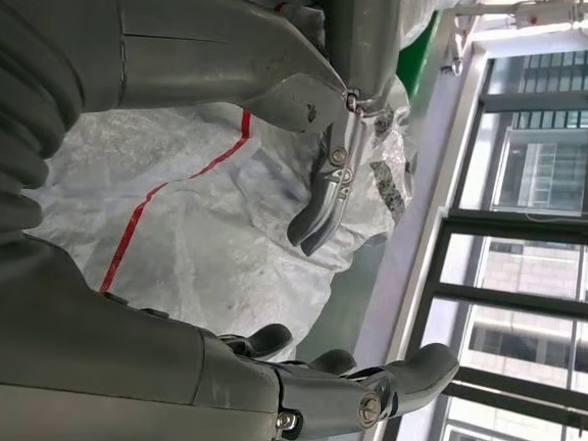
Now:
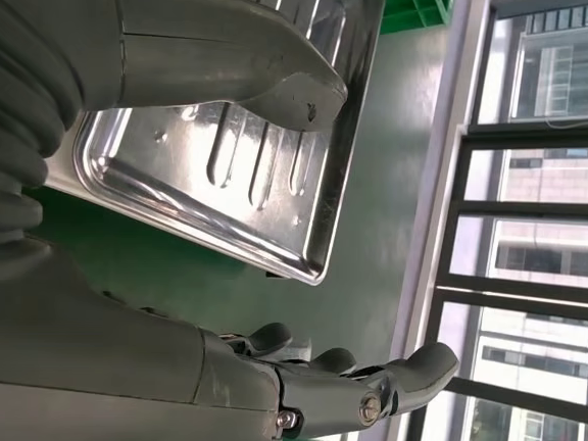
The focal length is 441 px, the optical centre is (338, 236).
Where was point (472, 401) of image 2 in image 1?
out of view
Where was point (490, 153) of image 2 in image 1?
[470, 238]
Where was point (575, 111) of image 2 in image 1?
[556, 204]
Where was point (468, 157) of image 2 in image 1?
[447, 239]
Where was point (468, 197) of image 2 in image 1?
[444, 279]
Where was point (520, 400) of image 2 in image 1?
out of view
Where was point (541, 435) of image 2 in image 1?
out of view
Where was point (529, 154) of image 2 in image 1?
[510, 240]
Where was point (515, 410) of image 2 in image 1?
out of view
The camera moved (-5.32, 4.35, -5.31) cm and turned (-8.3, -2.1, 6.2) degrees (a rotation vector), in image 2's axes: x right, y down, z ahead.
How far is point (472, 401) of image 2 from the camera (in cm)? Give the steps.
In image 1: out of view, so can't triangulate
Estimated depth ≈ 254.3 cm
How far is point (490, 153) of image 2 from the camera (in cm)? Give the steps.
In image 1: (470, 238)
Lens distortion: small
Corrected for the turn = (470, 238) rotated by (8.3, 2.1, -6.2) degrees = (485, 158)
Shift in x = 485 − 490 = -5 px, too small to triangulate
Estimated depth ≈ 292.6 cm
